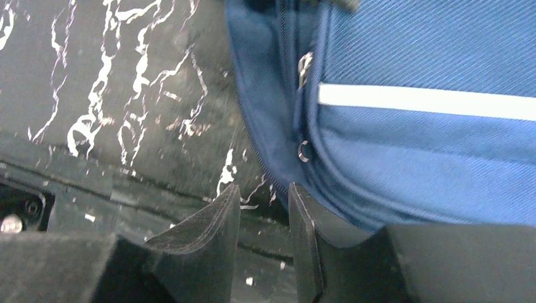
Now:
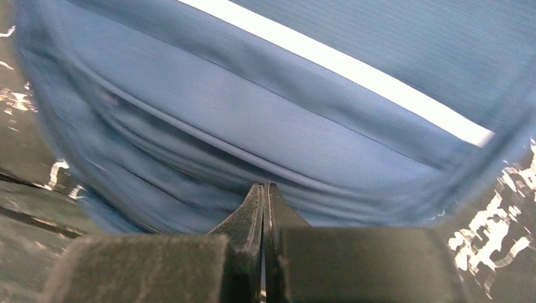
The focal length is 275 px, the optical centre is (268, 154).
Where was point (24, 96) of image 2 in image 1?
[191, 122]
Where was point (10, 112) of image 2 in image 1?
[180, 137]
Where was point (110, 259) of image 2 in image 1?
on the gripper
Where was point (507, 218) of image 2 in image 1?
out of view
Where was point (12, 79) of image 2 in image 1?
[181, 108]
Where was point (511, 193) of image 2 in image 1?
out of view
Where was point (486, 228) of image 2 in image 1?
out of view
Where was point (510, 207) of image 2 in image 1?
out of view
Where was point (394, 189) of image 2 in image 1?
out of view
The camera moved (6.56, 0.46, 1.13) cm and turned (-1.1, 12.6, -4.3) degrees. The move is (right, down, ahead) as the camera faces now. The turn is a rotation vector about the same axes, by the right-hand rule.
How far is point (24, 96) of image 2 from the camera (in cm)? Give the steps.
Match in image 1: (191, 122)
Lens distortion: small
Without the rotation = (191, 122) rotated by (1.1, -12.6, 4.3) degrees = (123, 105)
Disparity in x = 123 - 24 = 99 px
Pixels from centre = 123 - 268 = -145 px
Depth = (focal length * move right - pixels from centre * move ahead) / disparity = (275 * 6.56 - (-145) * 1.13) / 99 = (1804 - (-163.85)) / 99 = 1967.85 / 99 = 19.9 cm
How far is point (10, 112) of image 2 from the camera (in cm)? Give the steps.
Match in image 1: (180, 137)
Lens distortion: small
Without the rotation = (180, 137) rotated by (1.1, -12.6, 4.3) degrees = (109, 120)
Disparity in x = 109 - 10 = 99 px
Pixels from centre = 109 - 268 = -159 px
Depth = (focal length * move right - pixels from centre * move ahead) / disparity = (275 * 6.56 - (-159) * 1.13) / 99 = (1804 - (-179.67)) / 99 = 1983.67 / 99 = 20.0 cm
